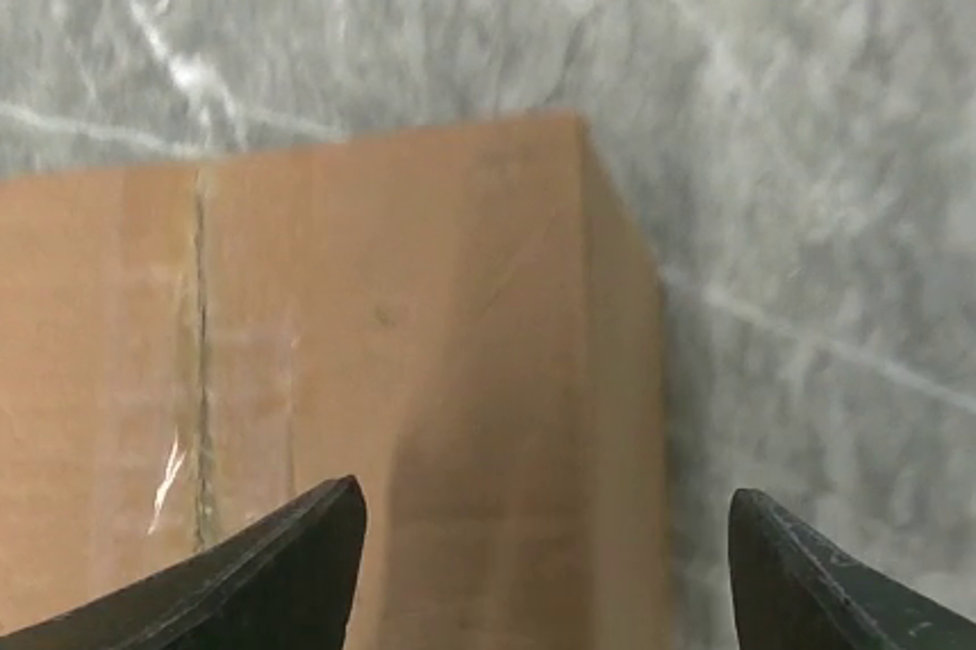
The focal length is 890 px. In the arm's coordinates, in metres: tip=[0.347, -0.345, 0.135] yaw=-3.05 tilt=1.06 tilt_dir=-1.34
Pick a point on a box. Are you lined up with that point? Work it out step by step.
Box: at (135, 353)
Spot straight below the gripper: (559, 511)
Error right in the picture ≈ -0.089 m
Error up in the picture ≈ 0.032 m
Picture right, in the arm's axes = (cos(yaw), sin(yaw)) = (cos(-3.05), sin(-3.05)) = (-0.996, -0.091)
Picture up, in the arm's axes = (-sin(yaw), cos(yaw)) = (0.091, -0.996)
Move = error right × picture right + error up × picture up = -0.089 × (-0.996, -0.091) + 0.032 × (0.091, -0.996) = (0.092, -0.024) m
New position = tip + move = (0.347, -0.345) + (0.092, -0.024) = (0.439, -0.369) m
Length of the move = √(0.092² + (-0.024)²) = 0.095 m
Lined up (within 0.02 m)? 0.095 ≥ 0.02, so no
